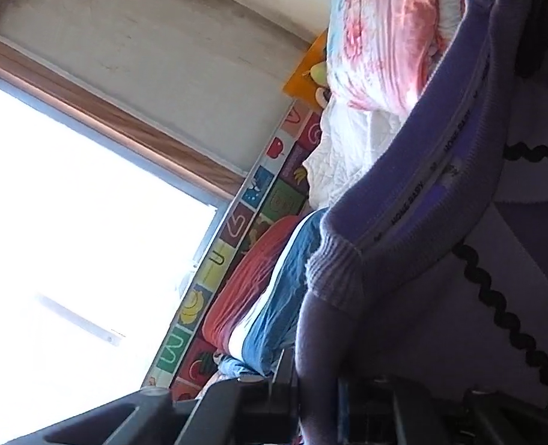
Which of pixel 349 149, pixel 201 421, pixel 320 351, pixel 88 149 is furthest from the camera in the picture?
pixel 88 149

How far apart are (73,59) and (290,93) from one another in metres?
0.921

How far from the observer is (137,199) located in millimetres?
1710

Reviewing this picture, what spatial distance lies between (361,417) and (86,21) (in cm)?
198.6

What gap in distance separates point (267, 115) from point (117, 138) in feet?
1.997

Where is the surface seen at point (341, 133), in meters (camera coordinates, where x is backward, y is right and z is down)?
(-1.431, 0.217, -0.293)

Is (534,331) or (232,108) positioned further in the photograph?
(232,108)

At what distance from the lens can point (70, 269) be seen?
1577mm

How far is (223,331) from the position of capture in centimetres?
139.2

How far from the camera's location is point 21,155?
1.599m

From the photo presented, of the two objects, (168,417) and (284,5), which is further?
(284,5)

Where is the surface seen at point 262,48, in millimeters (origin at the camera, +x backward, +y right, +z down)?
(-1842, -60, -752)

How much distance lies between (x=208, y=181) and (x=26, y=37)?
1.040 metres

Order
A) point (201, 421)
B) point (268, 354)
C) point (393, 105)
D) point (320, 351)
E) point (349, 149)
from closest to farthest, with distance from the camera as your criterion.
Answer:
point (201, 421)
point (320, 351)
point (393, 105)
point (268, 354)
point (349, 149)

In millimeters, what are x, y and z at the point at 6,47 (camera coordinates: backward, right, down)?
(-1541, -1138, -749)

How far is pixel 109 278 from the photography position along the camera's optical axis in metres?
1.612

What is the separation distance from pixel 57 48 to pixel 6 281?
953 mm

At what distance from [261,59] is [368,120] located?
0.755 metres

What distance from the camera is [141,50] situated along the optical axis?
170.1 cm

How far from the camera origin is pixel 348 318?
0.120 meters

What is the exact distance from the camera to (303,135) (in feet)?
5.766

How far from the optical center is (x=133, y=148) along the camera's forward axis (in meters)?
1.679

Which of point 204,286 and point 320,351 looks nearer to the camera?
point 320,351
